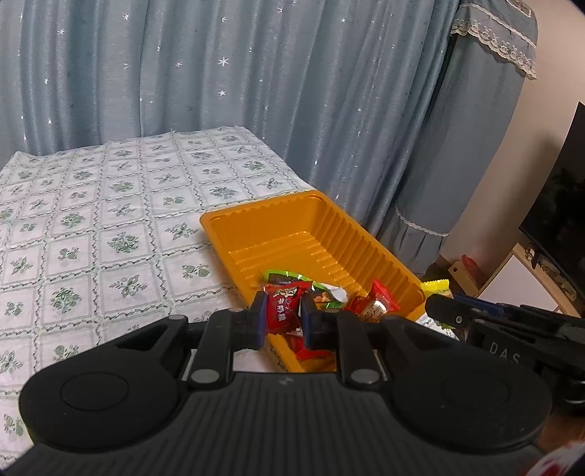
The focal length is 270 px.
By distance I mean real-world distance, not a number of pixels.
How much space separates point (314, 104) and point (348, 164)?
1.531 feet

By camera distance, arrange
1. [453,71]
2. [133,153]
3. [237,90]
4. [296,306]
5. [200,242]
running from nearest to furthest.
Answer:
[296,306]
[200,242]
[133,153]
[237,90]
[453,71]

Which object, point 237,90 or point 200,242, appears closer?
point 200,242

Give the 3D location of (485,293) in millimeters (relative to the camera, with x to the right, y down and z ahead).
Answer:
(1000, 310, 1069)

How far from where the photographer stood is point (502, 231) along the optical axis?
3.798ft

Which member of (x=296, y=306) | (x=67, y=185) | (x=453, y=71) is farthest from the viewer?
(x=453, y=71)

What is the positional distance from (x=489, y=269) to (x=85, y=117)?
6.534ft

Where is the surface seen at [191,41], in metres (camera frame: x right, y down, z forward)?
(-0.275, -0.557, 0.626)

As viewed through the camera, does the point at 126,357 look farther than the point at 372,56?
No

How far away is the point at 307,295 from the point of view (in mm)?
143

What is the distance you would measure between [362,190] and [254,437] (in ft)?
4.703

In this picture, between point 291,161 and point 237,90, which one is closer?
point 237,90

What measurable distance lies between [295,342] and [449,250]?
59.43 inches

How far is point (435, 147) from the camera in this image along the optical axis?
1056 mm

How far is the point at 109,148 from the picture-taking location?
60.2cm

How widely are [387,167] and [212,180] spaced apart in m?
1.075

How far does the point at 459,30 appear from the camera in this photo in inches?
29.36

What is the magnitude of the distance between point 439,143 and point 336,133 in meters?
0.473

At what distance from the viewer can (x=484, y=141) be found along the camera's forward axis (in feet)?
3.055

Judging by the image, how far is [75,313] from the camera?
26.4 cm

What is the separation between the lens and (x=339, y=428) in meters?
0.043

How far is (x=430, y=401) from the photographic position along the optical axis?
4.6cm

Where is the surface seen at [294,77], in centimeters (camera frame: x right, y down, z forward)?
(3.3, -55.3, 87.2)
